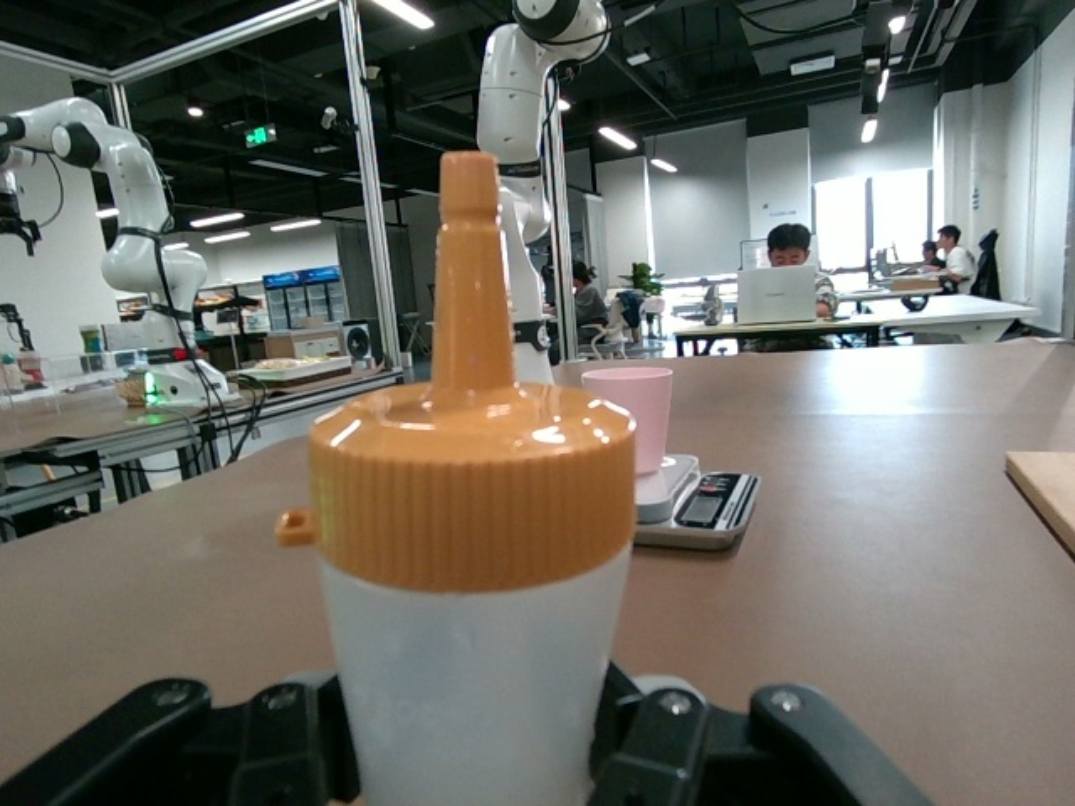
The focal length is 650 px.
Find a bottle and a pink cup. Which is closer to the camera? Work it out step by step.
Bottle: pixel (467, 521), depth ≈ 7.5 cm
Pink cup: pixel (640, 390), depth ≈ 51.5 cm
Comparison: 7.5 < 51.5
Answer: bottle
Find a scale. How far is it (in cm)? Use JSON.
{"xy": [689, 507], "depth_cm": 50.1}
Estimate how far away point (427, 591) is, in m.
0.077
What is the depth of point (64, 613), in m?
0.457
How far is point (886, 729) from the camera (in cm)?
27.1
